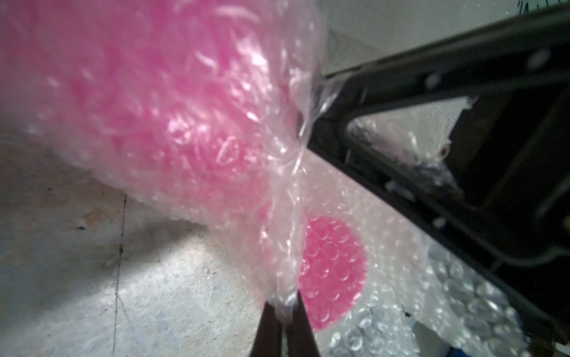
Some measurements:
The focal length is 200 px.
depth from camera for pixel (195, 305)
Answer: approximately 130 millimetres
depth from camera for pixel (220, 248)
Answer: approximately 133 millimetres
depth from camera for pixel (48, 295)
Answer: approximately 90 millimetres
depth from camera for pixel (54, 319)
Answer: approximately 93 millimetres
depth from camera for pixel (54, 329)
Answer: approximately 93 millimetres
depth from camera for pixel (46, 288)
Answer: approximately 89 millimetres
